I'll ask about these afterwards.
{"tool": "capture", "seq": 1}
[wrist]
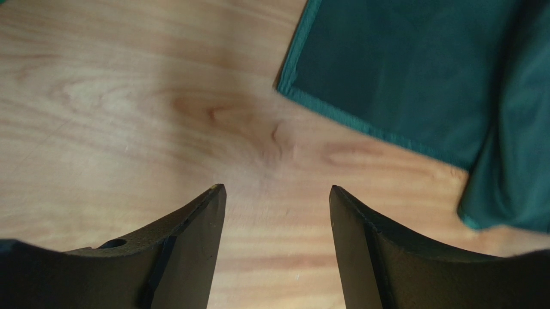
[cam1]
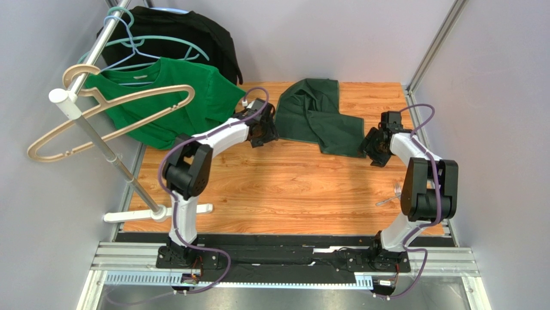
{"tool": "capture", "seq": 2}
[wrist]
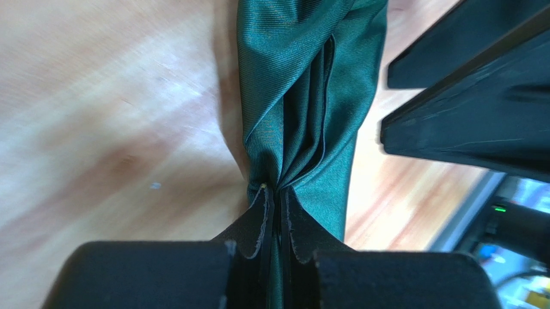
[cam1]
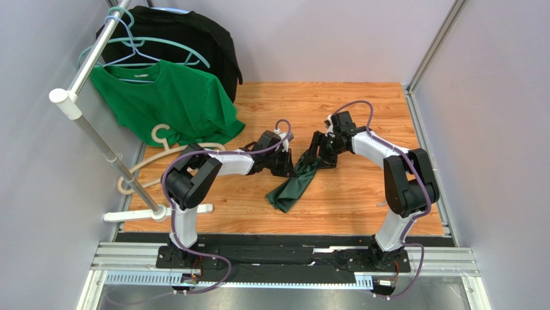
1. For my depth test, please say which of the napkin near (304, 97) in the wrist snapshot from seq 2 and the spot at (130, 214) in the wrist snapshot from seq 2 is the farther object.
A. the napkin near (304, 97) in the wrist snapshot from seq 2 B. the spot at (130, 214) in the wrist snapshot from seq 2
A.
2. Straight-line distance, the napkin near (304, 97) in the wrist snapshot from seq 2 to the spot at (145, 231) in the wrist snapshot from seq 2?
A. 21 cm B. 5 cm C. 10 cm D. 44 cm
C.
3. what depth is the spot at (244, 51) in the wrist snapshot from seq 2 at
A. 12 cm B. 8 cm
A.
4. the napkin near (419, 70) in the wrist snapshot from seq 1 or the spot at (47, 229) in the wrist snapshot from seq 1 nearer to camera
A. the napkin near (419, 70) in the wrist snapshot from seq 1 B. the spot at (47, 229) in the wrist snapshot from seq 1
B.
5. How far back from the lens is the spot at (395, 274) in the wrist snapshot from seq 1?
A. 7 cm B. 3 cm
A.
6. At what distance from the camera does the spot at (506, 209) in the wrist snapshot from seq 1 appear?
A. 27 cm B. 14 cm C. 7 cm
A.
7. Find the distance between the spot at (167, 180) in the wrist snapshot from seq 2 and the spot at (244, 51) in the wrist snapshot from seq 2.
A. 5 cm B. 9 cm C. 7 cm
C.
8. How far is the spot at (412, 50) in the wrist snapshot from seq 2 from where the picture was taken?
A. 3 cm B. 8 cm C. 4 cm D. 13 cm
D.
